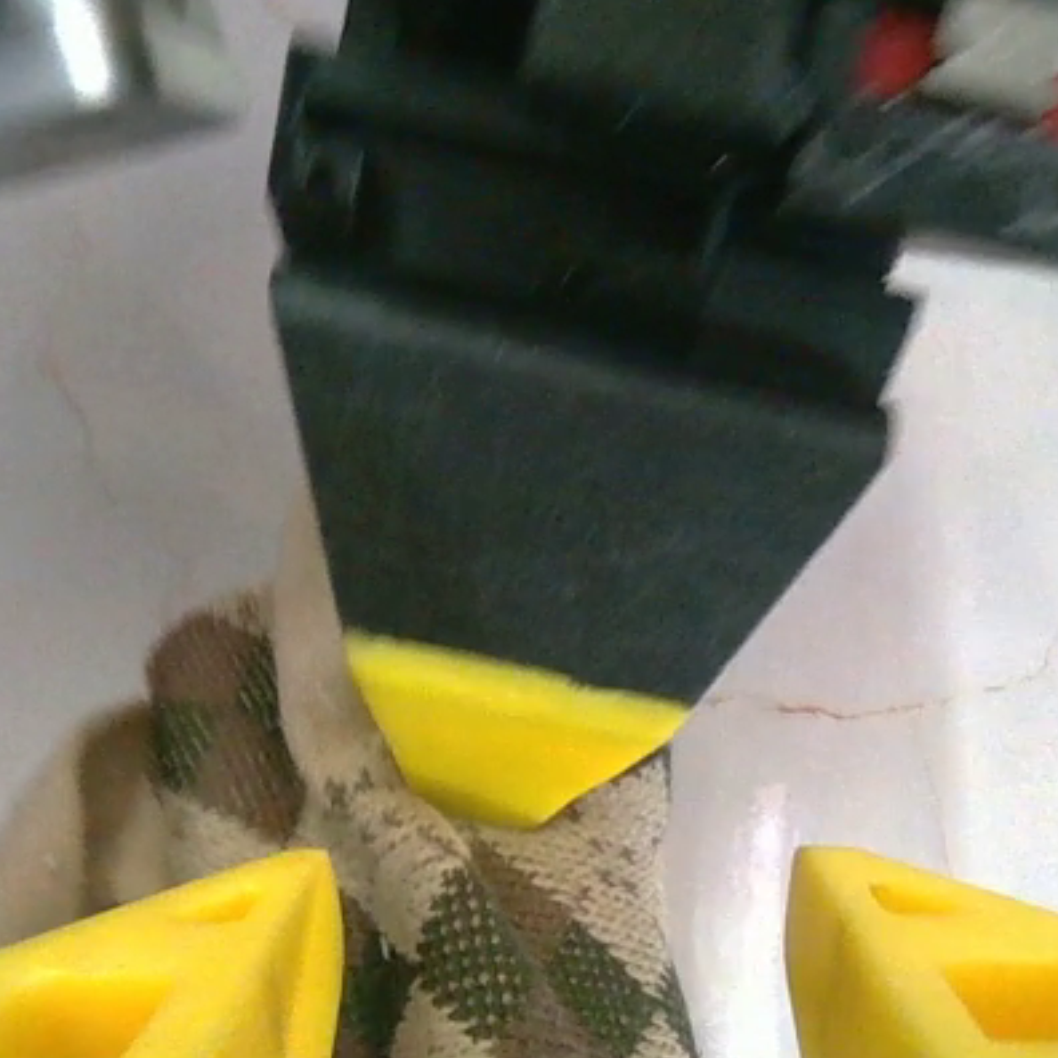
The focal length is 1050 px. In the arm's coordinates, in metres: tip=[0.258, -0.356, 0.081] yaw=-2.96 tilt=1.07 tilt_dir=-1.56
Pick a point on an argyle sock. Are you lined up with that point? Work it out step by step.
Argyle sock: pixel (492, 944)
Spot straight below the gripper: (514, 945)
Error right in the picture ≈ -0.003 m
Error up in the picture ≈ 0.001 m
Picture right, in the arm's axes = (cos(yaw), sin(yaw)) = (cos(-2.96), sin(-2.96)) = (-0.984, -0.181)
Picture up, in the arm's axes = (-sin(yaw), cos(yaw)) = (0.181, -0.984)
Move = error right × picture right + error up × picture up = -0.003 × (-0.984, -0.181) + 0.001 × (0.181, -0.984) = (0.003, 0.000) m
Goal = tip + move = (0.258, -0.356) + (0.003, 0.000) = (0.261, -0.356) m
Length of the move = √(0.003² + 0.000²) = 0.003 m
Lined up (within 0.02 m)? 0.003 < 0.02, so yes
